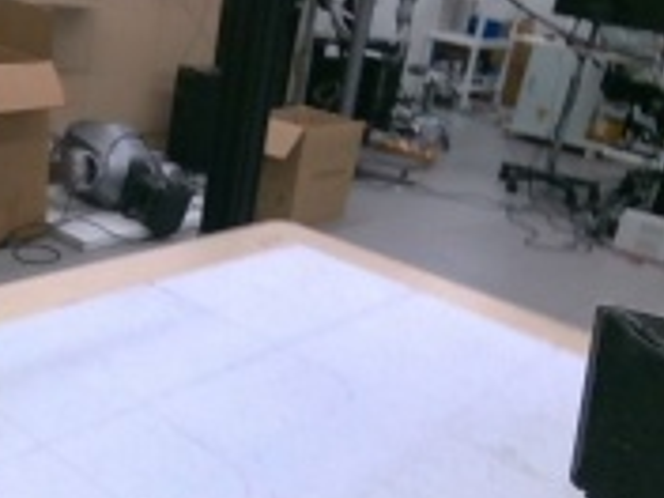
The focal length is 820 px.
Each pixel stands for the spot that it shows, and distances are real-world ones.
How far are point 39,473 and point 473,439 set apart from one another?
255 mm

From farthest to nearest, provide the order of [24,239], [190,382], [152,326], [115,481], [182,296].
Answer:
[24,239] → [182,296] → [152,326] → [190,382] → [115,481]

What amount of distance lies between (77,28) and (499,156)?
2.68m

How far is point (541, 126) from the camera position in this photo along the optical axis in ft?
15.00

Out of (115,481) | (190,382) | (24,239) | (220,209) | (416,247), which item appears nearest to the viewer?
(115,481)

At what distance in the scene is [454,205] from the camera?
3.64 metres

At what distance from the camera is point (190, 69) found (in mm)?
3344

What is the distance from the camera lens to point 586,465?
0.10m

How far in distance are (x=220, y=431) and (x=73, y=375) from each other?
0.329ft

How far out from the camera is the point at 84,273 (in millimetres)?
622

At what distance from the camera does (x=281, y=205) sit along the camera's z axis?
2887 mm

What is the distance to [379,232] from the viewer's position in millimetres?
3093

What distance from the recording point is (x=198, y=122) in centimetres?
332.1

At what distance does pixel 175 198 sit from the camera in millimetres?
2598

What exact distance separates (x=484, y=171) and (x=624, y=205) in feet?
2.67

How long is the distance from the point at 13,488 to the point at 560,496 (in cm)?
28.9

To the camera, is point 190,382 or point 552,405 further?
point 552,405

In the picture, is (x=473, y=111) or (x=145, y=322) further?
(x=473, y=111)

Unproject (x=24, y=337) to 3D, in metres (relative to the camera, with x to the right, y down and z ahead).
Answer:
(-0.199, 0.057, 0.506)

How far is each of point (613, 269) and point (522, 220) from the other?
532mm

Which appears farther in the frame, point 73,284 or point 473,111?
point 473,111

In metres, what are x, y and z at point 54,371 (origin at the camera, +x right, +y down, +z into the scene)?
(-0.168, 0.074, 0.473)

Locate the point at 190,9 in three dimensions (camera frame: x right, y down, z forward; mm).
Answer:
(-584, -970, 3355)
